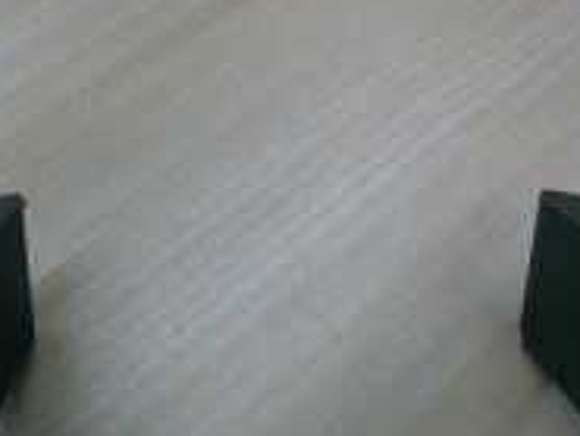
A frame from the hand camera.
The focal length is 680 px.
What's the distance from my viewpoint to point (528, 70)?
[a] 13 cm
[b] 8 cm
[a]
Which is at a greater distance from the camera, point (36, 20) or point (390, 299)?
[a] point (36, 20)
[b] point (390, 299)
[a]
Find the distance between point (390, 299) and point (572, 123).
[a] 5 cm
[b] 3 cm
[a]
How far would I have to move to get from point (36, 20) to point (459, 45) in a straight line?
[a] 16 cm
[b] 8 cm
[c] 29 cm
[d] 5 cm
[b]
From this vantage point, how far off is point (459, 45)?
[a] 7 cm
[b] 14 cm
[b]
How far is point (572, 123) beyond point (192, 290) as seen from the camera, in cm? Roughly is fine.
2 cm
